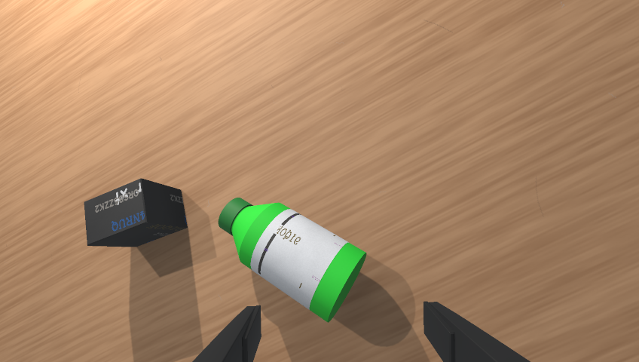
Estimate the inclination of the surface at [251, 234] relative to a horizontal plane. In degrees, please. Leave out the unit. 2
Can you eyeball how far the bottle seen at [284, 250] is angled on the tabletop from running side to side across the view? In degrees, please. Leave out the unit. 30
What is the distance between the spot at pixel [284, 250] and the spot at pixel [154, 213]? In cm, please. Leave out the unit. 12.9
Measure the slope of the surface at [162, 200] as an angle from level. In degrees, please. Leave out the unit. 90
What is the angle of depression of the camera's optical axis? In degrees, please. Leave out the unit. 71
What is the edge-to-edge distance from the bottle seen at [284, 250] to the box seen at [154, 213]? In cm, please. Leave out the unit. 5.5
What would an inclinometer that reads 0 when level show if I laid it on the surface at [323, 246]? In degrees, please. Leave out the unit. 40
